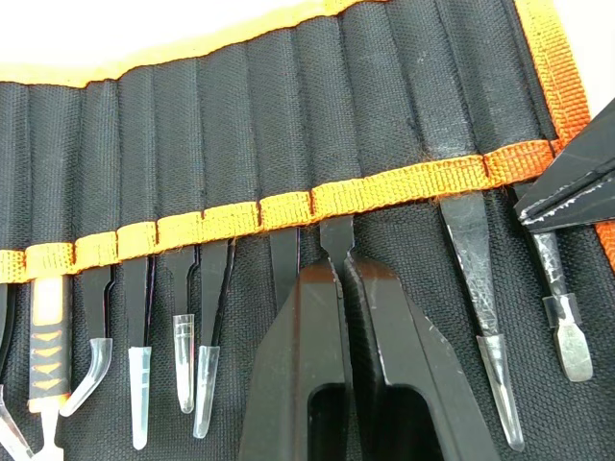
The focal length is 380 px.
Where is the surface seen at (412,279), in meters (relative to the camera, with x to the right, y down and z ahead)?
(0.027, 0.013, 0.095)

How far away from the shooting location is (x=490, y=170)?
9.6cm

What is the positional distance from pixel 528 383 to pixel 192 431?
0.273 feet

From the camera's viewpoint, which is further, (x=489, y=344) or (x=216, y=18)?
(x=216, y=18)

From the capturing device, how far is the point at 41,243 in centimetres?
11.0

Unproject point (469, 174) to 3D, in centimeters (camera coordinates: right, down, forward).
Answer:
(4.2, -1.4, 9.6)

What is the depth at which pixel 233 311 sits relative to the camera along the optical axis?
0.102 meters

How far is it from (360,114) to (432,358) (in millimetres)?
70

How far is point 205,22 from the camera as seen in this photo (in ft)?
0.398

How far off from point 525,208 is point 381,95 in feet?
0.158

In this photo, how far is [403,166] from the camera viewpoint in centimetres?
10.0

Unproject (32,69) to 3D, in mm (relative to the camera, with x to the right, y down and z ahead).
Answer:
(-90, -52, 124)

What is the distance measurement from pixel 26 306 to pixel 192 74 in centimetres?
8.7

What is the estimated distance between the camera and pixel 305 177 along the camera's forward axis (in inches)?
4.12

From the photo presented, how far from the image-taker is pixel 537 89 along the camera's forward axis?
0.324ft

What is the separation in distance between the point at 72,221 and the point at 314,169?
0.247ft

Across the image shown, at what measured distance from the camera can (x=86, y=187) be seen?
0.117m

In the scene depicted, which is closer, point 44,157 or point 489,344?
point 489,344

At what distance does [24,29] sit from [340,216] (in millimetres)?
127

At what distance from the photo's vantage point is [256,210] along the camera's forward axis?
10.4 cm
